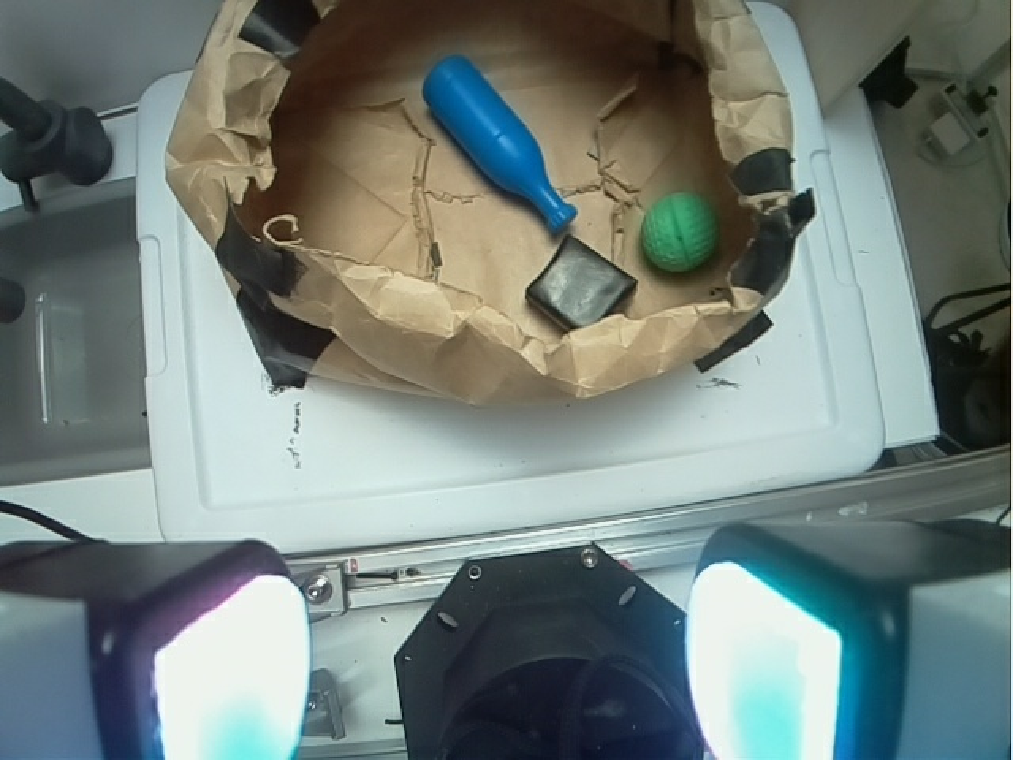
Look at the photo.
Query: Can I get the width of the green ball seen at (681, 222)?
Result: 4cm
Query: How far away does the green ball seen at (681, 222) sit from the point where this was shot?
Result: 26cm
